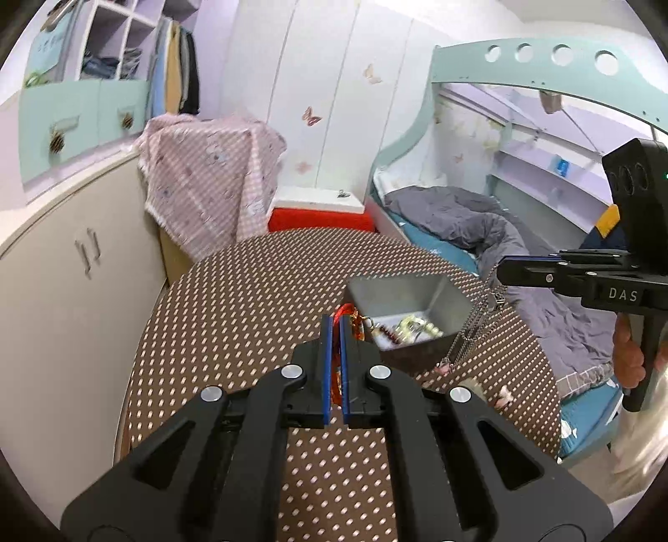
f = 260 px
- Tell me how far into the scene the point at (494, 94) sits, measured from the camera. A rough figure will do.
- The camera is 1.17 m from the point at (494, 94).
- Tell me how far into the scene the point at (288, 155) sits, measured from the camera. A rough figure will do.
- The camera is 1.60 m from the point at (288, 155).
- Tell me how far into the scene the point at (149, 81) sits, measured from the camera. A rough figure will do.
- The camera is 0.69 m from the point at (149, 81).
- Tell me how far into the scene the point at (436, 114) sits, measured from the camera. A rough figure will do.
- The camera is 1.59 m from the point at (436, 114).
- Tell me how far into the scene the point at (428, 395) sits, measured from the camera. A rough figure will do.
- The camera is 0.07 m from the point at (428, 395).
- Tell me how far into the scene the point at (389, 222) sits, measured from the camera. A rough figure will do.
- The camera is 1.51 m from the point at (389, 222).
